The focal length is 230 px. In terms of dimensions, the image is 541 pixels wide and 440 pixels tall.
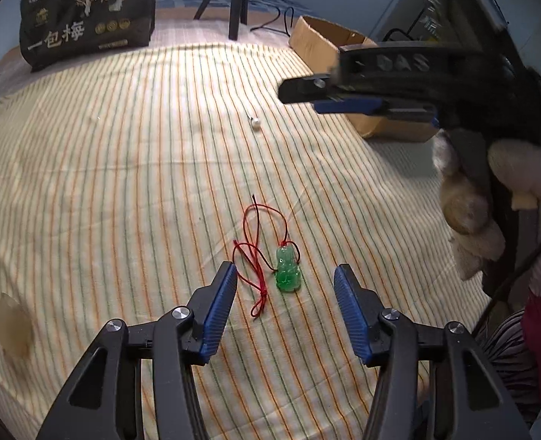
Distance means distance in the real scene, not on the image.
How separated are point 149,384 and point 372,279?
0.584 feet

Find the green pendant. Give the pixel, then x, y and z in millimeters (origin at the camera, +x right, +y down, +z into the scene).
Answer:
(289,275), at (12, 37, 154)

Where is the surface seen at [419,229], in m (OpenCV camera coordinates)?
(0.155, 0.012, 0.211)

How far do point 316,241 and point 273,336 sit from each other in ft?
0.250

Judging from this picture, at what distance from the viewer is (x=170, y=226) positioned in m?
0.147

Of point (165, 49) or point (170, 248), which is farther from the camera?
point (165, 49)

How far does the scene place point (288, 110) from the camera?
23.3cm

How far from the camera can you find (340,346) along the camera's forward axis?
14.2 centimetres

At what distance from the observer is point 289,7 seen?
60.8 centimetres

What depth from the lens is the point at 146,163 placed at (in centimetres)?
16.0

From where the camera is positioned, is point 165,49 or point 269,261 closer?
point 269,261

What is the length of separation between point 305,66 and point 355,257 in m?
0.292

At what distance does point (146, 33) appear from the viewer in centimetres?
22.4

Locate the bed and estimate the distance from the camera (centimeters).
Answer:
(131, 159), 15.8 centimeters

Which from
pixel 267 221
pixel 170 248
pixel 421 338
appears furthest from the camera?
pixel 267 221

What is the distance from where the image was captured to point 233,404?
109mm

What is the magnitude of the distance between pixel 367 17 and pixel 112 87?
224.5cm

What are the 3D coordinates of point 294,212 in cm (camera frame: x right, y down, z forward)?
(1.9, -0.6, 17.9)

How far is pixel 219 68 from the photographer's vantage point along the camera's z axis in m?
0.239
